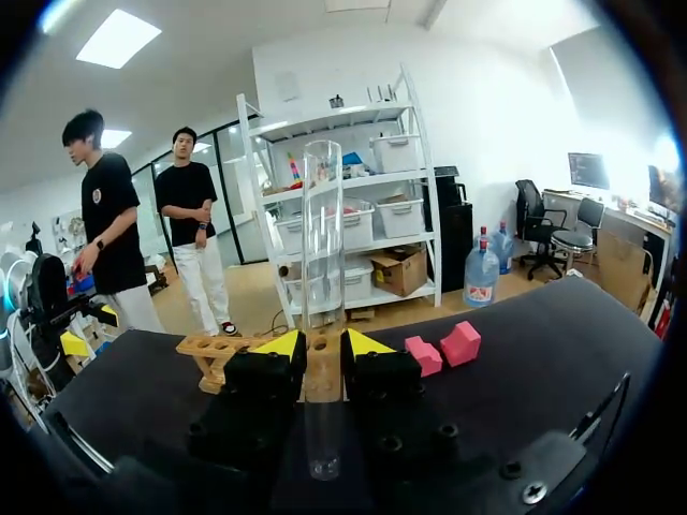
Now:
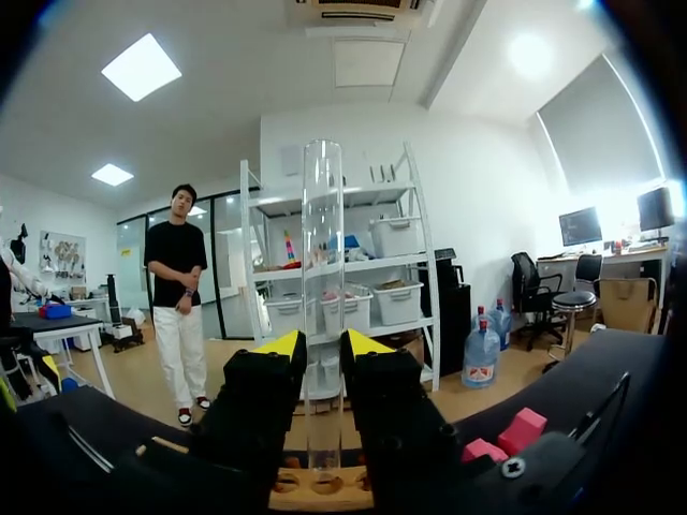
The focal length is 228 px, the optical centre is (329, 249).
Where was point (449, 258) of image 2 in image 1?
[451, 175]
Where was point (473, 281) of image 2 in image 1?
[476, 201]
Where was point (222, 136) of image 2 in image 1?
[216, 74]
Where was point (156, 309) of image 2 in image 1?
[175, 249]
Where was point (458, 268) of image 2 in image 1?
[461, 186]
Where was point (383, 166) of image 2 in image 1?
[380, 86]
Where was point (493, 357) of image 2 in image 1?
[491, 279]
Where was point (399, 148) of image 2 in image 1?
[397, 69]
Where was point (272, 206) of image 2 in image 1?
[273, 132]
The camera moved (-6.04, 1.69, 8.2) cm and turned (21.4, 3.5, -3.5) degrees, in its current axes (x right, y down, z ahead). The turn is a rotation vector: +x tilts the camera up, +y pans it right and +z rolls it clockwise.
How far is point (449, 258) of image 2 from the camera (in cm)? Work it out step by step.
Same point in image 1: (451, 175)
Lens distortion: too large to triangulate
Estimated depth: about 164.9 cm
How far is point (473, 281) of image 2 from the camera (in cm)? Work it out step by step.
Same point in image 1: (476, 201)
Lens distortion: too large to triangulate
Estimated depth: about 174.6 cm
